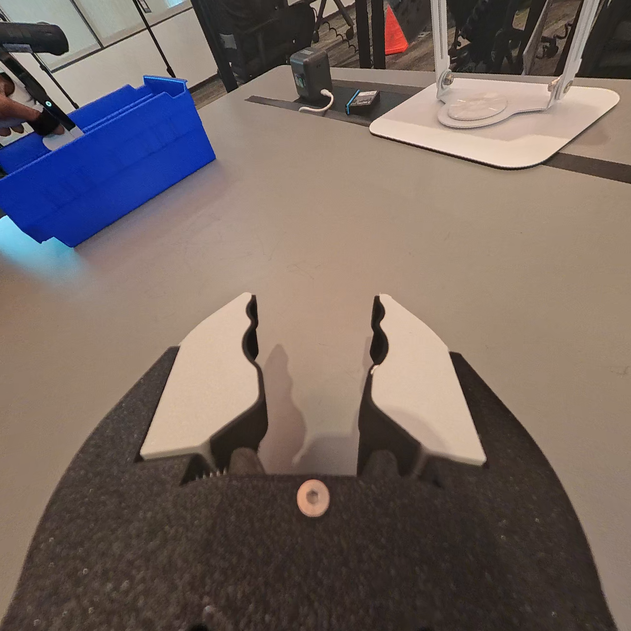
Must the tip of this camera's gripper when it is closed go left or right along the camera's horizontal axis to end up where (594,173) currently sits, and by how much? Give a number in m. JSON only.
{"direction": "right", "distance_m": 0.240}

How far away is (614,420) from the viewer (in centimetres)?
13.4

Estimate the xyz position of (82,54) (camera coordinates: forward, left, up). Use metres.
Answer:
(3.293, 2.900, 3.248)

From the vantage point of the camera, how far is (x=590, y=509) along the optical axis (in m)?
0.118

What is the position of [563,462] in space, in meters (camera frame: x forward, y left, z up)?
(0.129, -0.121, -0.072)

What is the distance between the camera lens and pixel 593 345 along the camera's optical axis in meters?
0.155

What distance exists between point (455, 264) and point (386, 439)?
18.5cm

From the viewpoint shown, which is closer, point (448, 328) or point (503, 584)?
point (503, 584)

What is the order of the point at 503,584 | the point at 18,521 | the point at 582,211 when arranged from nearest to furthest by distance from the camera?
the point at 503,584
the point at 18,521
the point at 582,211

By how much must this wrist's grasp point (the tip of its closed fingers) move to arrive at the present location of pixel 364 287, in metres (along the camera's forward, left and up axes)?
(0.076, -0.041, 0.014)

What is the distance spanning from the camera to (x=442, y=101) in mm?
356

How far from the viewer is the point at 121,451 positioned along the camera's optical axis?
0.060 metres

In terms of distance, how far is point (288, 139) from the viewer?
0.422 meters

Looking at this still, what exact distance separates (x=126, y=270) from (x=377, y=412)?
36.2 cm

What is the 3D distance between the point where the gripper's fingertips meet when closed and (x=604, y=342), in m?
0.170

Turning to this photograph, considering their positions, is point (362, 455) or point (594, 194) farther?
point (594, 194)

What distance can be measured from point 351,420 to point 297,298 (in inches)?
4.38

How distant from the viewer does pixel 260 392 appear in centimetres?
7.5

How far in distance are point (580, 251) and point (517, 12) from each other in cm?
365.3

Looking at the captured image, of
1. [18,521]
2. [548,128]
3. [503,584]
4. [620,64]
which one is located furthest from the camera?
[620,64]

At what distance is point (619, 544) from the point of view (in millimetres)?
111

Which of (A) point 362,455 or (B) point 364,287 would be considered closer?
(A) point 362,455

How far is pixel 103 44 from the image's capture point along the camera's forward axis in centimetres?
335.8

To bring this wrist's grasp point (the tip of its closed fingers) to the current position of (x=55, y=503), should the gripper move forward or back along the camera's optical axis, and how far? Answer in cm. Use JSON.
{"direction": "back", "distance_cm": 9.2}

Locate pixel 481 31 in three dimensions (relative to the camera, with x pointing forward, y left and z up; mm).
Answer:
(1375, -861, 1478)

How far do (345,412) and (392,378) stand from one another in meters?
0.098

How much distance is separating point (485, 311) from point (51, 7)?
544.5 cm
